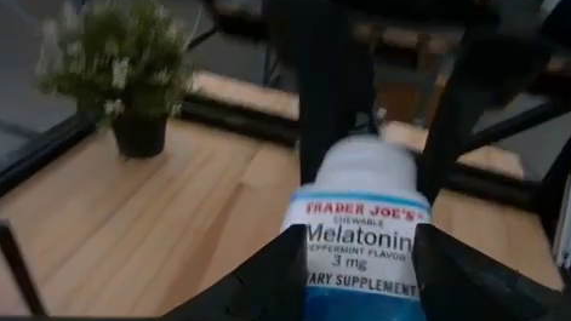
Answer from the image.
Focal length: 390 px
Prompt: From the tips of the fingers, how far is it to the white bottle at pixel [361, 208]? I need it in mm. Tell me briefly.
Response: The distance separating the white bottle at pixel [361, 208] from the fingertips is 11 millimetres.

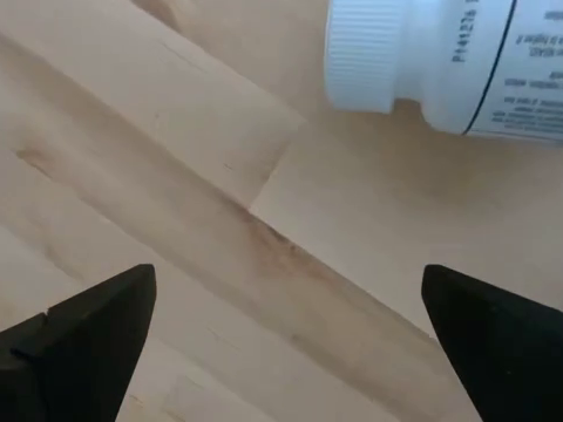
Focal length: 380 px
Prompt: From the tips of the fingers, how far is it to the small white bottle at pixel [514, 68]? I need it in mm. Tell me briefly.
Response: The distance separating the small white bottle at pixel [514, 68] from the fingertips is 72 millimetres.

